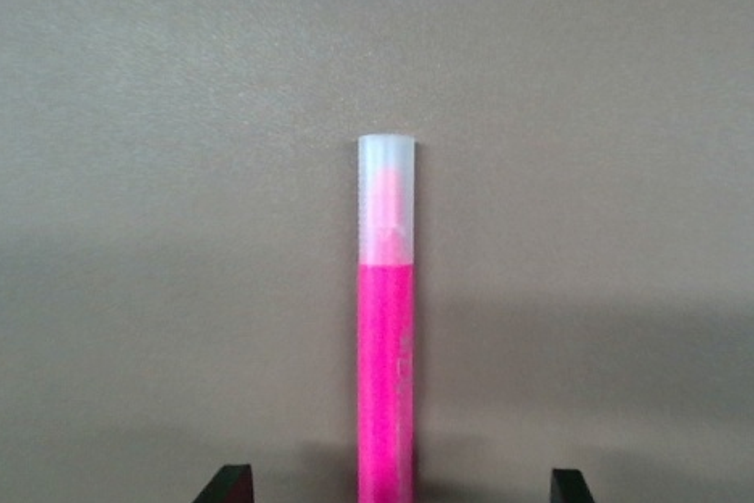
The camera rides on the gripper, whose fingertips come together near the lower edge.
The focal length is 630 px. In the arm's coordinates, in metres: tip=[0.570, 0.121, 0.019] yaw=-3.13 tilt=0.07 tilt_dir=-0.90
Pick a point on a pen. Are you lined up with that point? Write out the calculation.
Pen: pixel (387, 379)
Spot straight below the gripper: (411, 474)
Error right in the image ≈ -0.007 m
Error up in the image ≈ 0.028 m
Image right, in the arm's axes = (cos(yaw), sin(yaw)) = (cos(-3.13), sin(-3.13)) = (-1.000, -0.012)
Image up, in the arm's axes = (-sin(yaw), cos(yaw)) = (0.012, -1.000)
Move = error right × image right + error up × image up = -0.007 × (-1.000, -0.012) + 0.028 × (0.012, -1.000) = (0.007, -0.028) m
New position = tip + move = (0.570, 0.121) + (0.007, -0.028) = (0.577, 0.093) m
Length of the move = √(0.007² + (-0.028)²) = 0.029 m
Lined up (within 0.02 m)? 0.029 ≥ 0.02, so no
